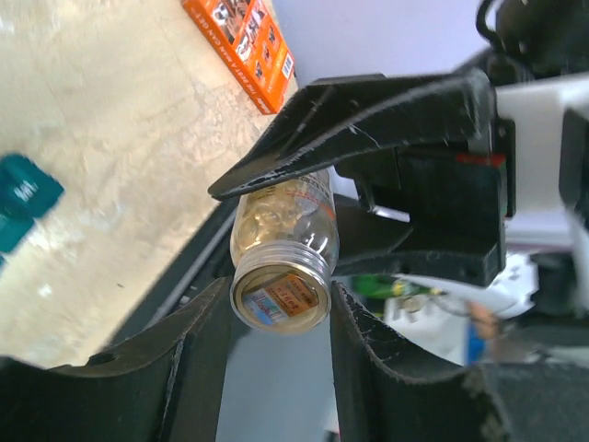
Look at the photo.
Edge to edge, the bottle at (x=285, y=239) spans 4.6 cm.
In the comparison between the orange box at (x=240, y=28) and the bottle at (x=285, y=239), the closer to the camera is the bottle.
